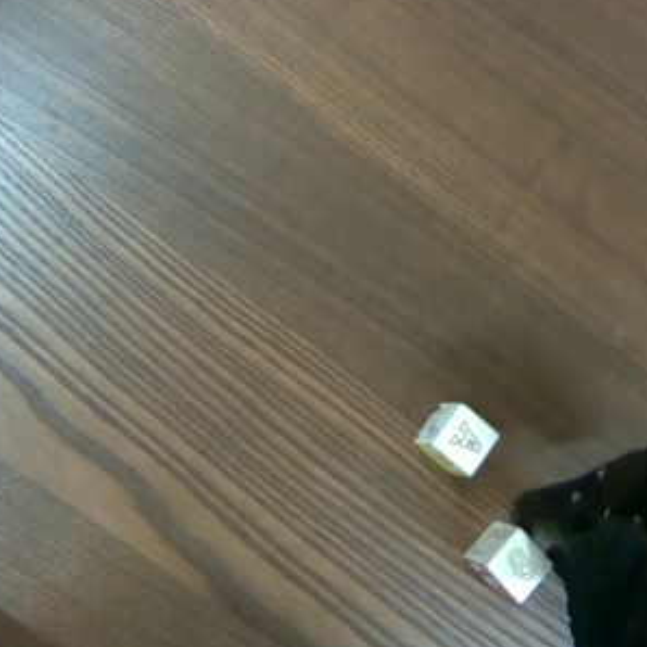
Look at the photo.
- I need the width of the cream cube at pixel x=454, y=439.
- 3.6cm
